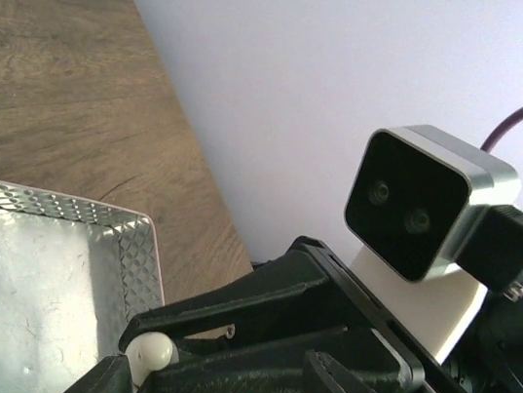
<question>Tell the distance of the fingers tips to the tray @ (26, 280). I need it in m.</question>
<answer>0.226 metres</answer>
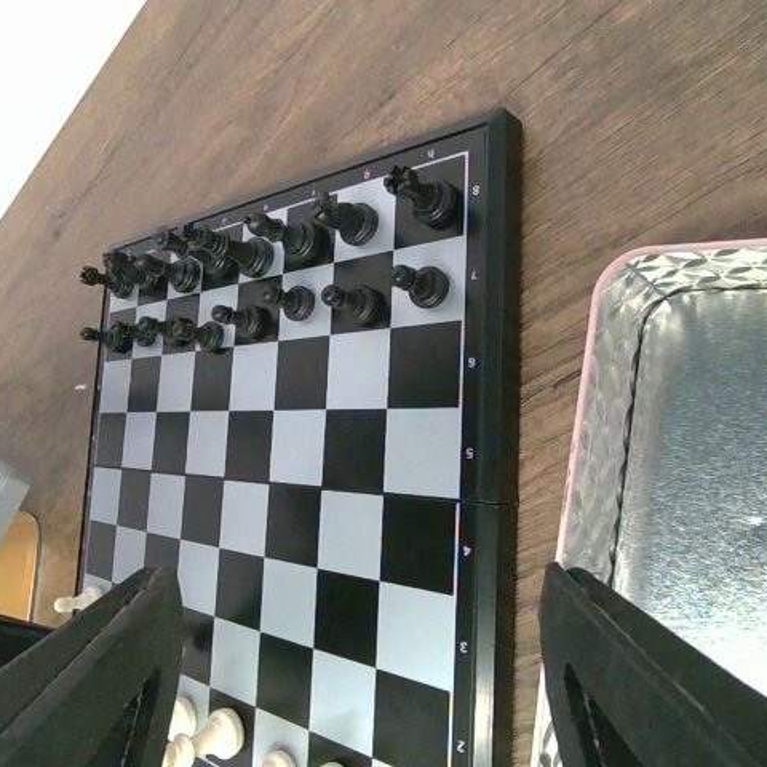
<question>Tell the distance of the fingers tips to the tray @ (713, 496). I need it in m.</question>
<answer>0.131 metres</answer>
